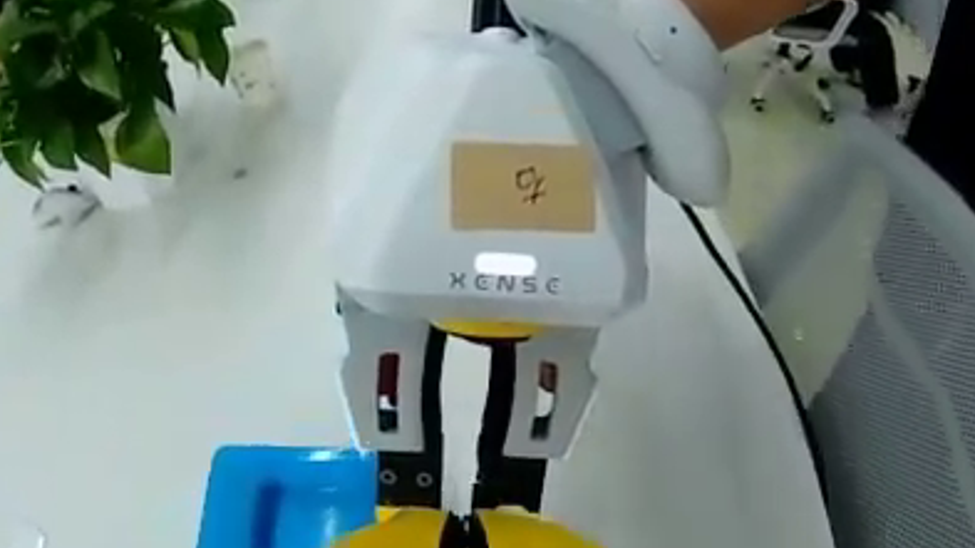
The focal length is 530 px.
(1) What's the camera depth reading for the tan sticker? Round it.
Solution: 9 cm.
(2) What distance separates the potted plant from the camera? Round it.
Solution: About 34 cm from the camera.
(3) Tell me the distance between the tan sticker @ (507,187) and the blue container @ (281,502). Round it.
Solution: About 29 cm apart.
